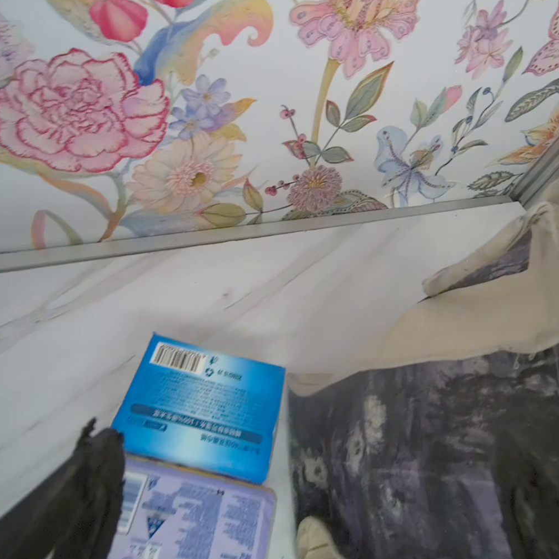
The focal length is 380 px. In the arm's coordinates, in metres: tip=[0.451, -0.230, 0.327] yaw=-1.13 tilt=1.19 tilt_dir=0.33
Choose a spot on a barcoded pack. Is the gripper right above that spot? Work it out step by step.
Barcoded pack: at (198, 414)
Going straight down, the gripper lands at: (225, 535)
Gap right in the image ~ -0.035 m
Gap up in the image ~ 0.076 m
Image right, in the arm's axes = (cos(yaw), sin(yaw)) = (cos(-1.13), sin(-1.13)) = (0.427, -0.904)
Image up, in the arm's axes = (-sin(yaw), cos(yaw)) = (0.904, 0.427)
Move = gap right * image right + gap up * image up = -0.035 * (0.427, -0.904) + 0.076 * (0.904, 0.427) = (0.054, 0.064) m
Target = tip + move = (0.451, -0.230) + (0.054, 0.064) = (0.505, -0.166) m
Distance to move = sqrt(0.054**2 + 0.064**2) = 0.084 m
Lined up (within 0.02 m)? 0.084 >= 0.02, so no
